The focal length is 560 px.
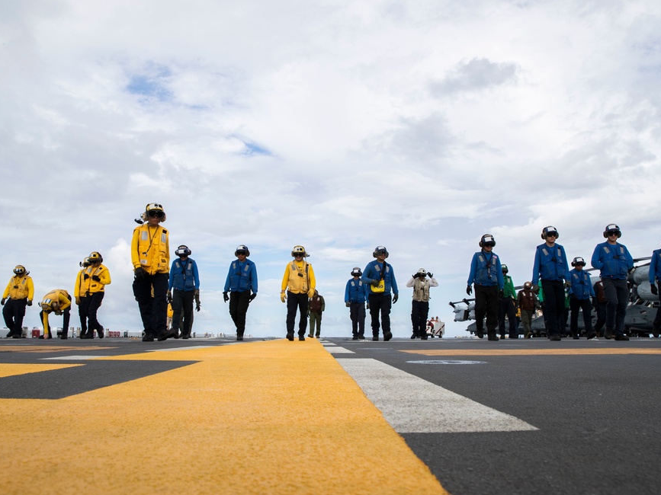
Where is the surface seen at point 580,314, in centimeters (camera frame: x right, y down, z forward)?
(966, 259, 2216)

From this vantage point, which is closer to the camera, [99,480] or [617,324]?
[99,480]

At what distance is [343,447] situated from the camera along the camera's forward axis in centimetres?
135

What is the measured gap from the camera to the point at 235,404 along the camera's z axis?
203 centimetres

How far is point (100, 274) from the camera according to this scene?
14.4 metres

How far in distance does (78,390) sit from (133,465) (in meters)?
1.44

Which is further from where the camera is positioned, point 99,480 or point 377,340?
point 377,340

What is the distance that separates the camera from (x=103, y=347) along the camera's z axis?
715cm

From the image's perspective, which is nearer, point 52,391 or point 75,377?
point 52,391

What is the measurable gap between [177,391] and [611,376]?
7.99 feet

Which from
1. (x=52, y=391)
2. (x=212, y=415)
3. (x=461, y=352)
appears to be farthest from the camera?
(x=461, y=352)

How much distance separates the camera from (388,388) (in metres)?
2.52

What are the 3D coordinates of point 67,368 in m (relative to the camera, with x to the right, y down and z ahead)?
(-1.63, 0.75, 3.44)

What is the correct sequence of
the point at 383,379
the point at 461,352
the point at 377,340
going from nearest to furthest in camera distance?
the point at 383,379 < the point at 461,352 < the point at 377,340

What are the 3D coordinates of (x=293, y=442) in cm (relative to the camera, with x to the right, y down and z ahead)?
(-9, 48, 139)

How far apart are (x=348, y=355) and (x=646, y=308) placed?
15961 millimetres

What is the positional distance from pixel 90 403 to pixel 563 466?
5.14 ft

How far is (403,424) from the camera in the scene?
64.9 inches

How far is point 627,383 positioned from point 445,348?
15.4 ft

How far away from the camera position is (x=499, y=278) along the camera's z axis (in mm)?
12283

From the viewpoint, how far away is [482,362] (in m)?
4.49

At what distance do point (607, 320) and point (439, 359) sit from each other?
850cm

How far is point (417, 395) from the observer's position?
2.27 metres
